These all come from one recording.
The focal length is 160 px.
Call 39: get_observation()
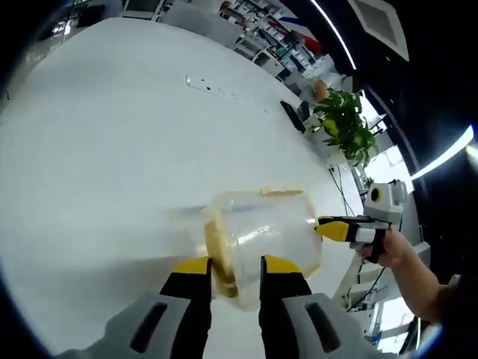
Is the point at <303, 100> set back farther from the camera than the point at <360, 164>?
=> Yes
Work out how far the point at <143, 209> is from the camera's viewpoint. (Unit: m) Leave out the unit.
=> 0.145
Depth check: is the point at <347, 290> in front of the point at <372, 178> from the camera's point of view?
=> Yes
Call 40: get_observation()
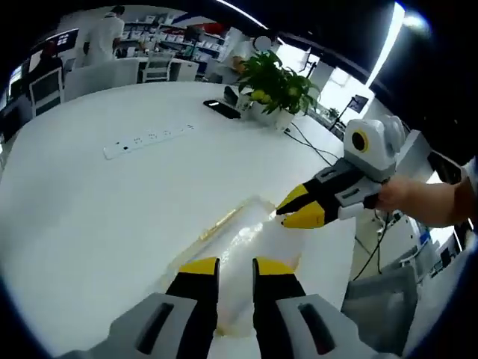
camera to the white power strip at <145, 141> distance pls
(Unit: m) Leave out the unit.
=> 0.331
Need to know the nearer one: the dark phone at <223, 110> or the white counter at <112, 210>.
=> white counter
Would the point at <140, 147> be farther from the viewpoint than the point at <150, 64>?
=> No
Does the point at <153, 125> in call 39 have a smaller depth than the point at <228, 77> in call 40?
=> Yes
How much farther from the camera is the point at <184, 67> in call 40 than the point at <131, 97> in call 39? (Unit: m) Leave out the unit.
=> 2.085
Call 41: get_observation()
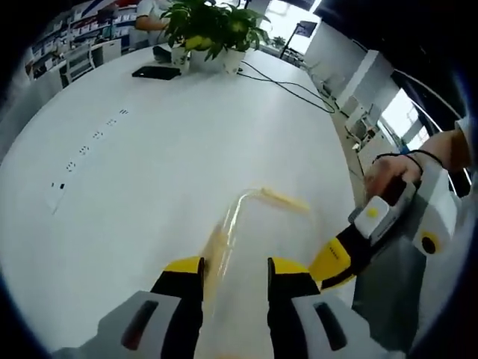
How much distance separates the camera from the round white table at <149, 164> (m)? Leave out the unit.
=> 0.217
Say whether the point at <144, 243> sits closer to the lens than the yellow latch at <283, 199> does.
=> Yes
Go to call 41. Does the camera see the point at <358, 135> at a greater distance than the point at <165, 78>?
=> Yes
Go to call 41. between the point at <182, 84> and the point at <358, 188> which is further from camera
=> point at <358, 188>
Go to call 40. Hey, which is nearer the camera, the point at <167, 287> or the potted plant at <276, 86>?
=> point at <167, 287>
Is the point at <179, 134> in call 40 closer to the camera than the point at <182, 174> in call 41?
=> No
